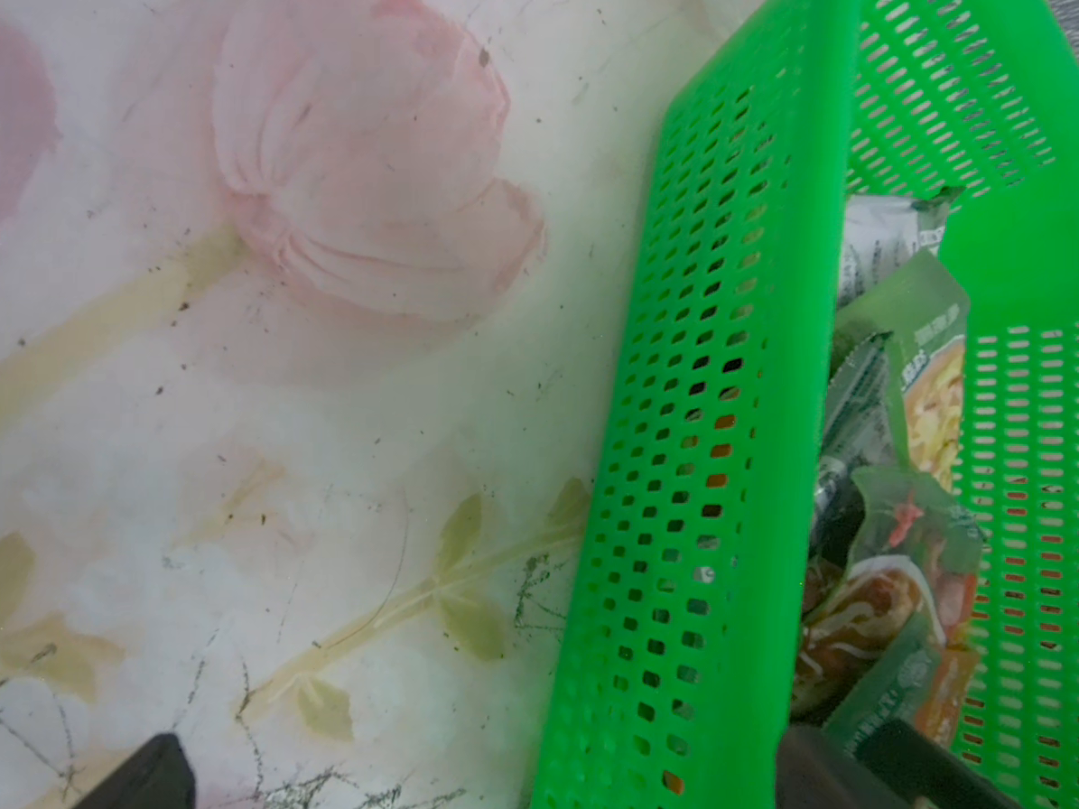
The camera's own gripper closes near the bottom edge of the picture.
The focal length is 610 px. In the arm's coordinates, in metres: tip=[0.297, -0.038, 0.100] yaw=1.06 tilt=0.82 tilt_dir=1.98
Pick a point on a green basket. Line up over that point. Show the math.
Green basket: at (896, 79)
Where the gripper would land: (320, 665)
Error right in the picture ≈ 0.210 m
Error up in the picture ≈ 0.202 m
Picture right, in the arm's axes = (cos(yaw), sin(yaw)) = (cos(1.06), sin(1.06)) = (0.489, 0.872)
Picture up, in the arm's axes = (-sin(yaw), cos(yaw)) = (-0.872, 0.489)
Move = error right × picture right + error up × picture up = 0.210 × (0.489, 0.872) + 0.202 × (-0.872, 0.489) = (-0.073, 0.282) m
New position = tip + move = (0.297, -0.038) + (-0.073, 0.282) = (0.224, 0.244) m
Length of the move = √((-0.073)² + 0.282²) = 0.291 m
Lined up to begin with (within 0.02 m)? 0.291 ≥ 0.02, so no
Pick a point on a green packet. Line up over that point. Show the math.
Green packet: at (914, 309)
Where the gripper would land: (320, 665)
Error right in the picture ≈ 0.176 m
Error up in the picture ≈ 0.101 m
Picture right, in the arm's axes = (cos(yaw), sin(yaw)) = (cos(1.06), sin(1.06)) = (0.489, 0.872)
Picture up, in the arm's axes = (-sin(yaw), cos(yaw)) = (-0.872, 0.489)
Move = error right × picture right + error up × picture up = 0.176 × (0.489, 0.872) + 0.101 × (-0.872, 0.489) = (-0.002, 0.203) m
New position = tip + move = (0.297, -0.038) + (-0.002, 0.203) = (0.295, 0.165) m
Length of the move = √((-0.002)² + 0.203²) = 0.203 m
Lined up to begin with (within 0.02 m)? 0.203 ≥ 0.02, so no
